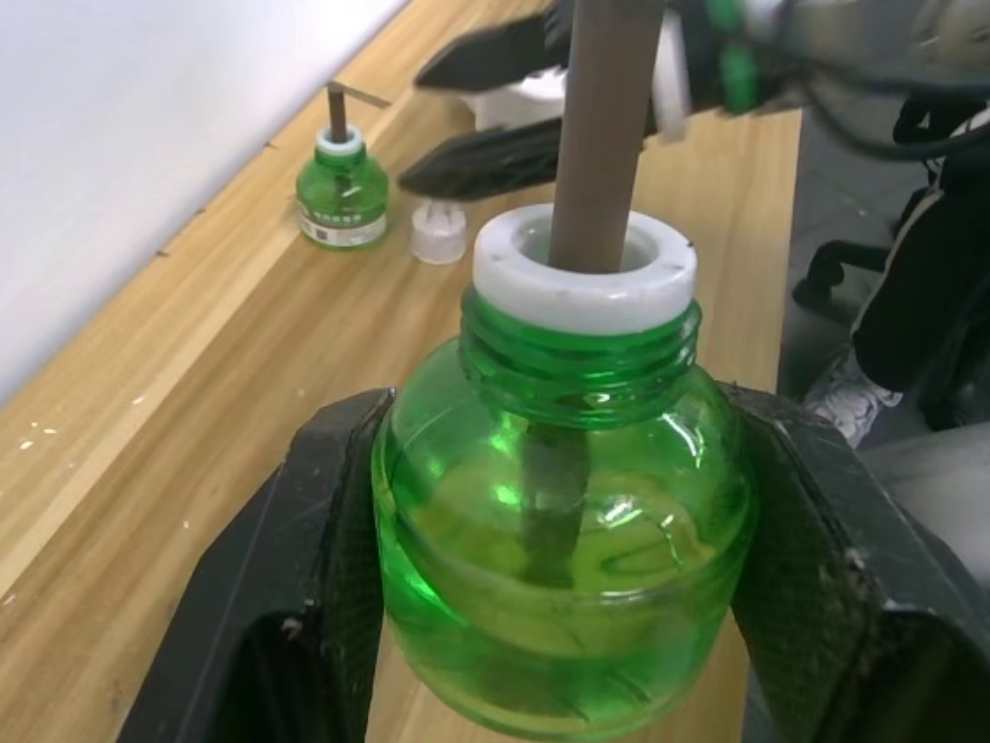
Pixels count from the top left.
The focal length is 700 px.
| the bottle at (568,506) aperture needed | 4.0 cm |
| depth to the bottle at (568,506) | 6.8 cm |
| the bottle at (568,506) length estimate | 6.0 cm |
